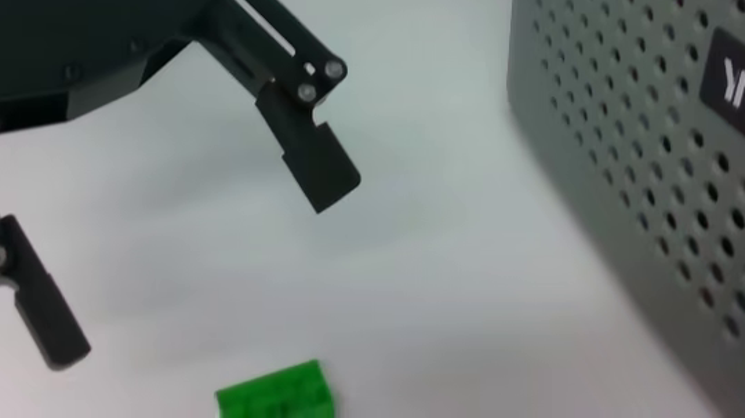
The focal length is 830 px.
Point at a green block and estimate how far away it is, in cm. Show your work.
Pixel: (295, 391)
Edge pixels: (226, 389), (327, 389)
Size in the image = 327 − 226 = 101 px
Physical size ≈ 2.9 cm
Depth = focal length × physical size / size in the image = 830 × 2.9 / 101 = 23.8 cm
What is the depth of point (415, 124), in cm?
34.2
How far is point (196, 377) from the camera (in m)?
0.254
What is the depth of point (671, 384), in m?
0.244
